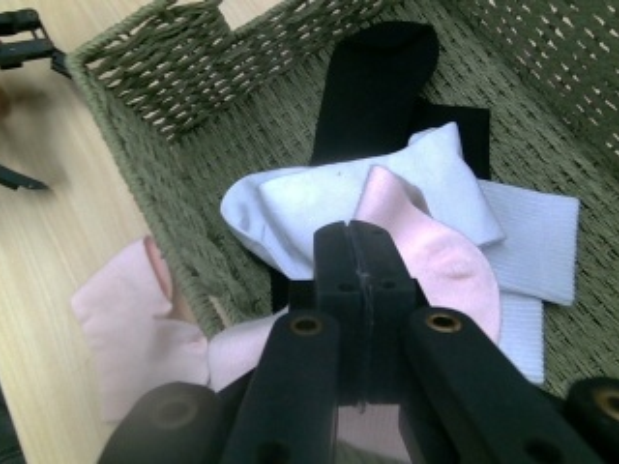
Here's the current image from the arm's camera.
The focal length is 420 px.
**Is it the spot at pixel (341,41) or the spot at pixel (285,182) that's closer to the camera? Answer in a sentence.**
That's the spot at pixel (285,182).

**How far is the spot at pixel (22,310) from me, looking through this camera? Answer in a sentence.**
The spot at pixel (22,310) sits about 0.327 m away.

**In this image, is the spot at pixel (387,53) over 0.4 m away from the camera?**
no

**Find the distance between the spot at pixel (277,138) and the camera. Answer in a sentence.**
Its depth is about 0.318 m.

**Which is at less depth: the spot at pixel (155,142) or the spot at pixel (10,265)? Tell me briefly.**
The spot at pixel (155,142).

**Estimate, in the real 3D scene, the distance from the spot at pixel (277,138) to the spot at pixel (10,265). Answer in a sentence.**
I'd say 0.240 m.

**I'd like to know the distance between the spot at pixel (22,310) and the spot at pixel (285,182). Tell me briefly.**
Estimated: 0.237 m.

